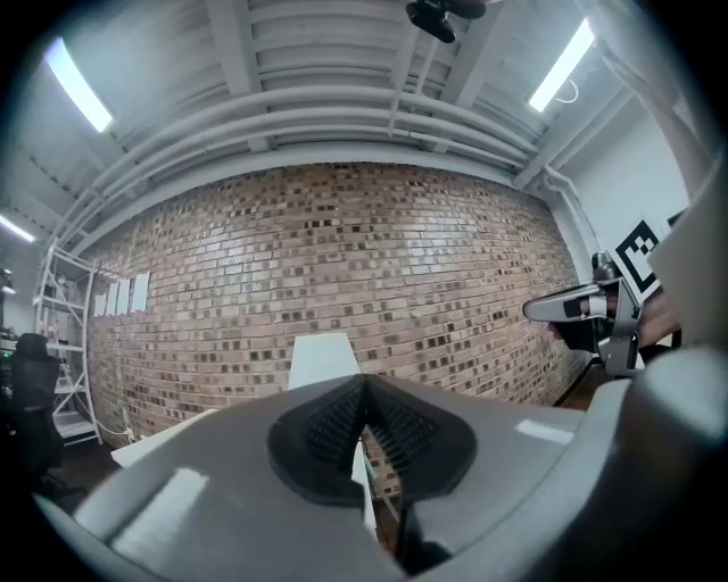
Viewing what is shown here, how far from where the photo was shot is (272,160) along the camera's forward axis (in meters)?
1.092

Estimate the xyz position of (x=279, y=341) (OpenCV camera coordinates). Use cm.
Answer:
(-42.7, 25.6, 79.6)

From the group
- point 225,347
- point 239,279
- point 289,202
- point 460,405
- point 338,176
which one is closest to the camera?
point 460,405

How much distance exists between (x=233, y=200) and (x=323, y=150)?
32.55 inches

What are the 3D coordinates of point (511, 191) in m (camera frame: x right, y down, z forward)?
(1.697, -1.150, 1.429)

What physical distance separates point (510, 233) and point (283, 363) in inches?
78.40

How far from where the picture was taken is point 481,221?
1193 millimetres

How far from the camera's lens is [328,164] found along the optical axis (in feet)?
3.744

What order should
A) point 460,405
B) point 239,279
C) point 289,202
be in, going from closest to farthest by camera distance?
point 460,405
point 239,279
point 289,202

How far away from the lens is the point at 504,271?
3.617 feet

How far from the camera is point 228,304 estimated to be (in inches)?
31.50

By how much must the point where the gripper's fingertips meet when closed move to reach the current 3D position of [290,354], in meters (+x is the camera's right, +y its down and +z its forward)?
(-0.373, 0.262, 0.679)

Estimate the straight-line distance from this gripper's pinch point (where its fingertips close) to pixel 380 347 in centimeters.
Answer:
78.6

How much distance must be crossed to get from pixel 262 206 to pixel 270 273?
50.6cm

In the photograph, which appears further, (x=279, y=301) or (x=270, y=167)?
(x=270, y=167)

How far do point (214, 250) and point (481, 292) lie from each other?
176.4 cm

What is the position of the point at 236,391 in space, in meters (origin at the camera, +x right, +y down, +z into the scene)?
(-0.667, 0.526, 0.693)

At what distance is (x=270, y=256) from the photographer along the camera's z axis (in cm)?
89.7

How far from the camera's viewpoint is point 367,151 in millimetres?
1231

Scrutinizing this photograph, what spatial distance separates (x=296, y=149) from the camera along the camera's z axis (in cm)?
115.8

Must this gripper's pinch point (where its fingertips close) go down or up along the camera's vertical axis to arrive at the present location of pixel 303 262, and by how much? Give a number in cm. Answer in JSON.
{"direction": "up", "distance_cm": 21.7}

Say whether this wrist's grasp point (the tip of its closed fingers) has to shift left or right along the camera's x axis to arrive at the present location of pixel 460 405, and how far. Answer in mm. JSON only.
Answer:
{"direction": "right", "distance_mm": 36}

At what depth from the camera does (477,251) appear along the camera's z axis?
1101 mm

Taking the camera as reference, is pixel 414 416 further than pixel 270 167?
No

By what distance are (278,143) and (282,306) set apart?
66.05 inches

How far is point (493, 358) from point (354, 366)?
1020mm

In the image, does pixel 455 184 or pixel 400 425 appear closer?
pixel 400 425
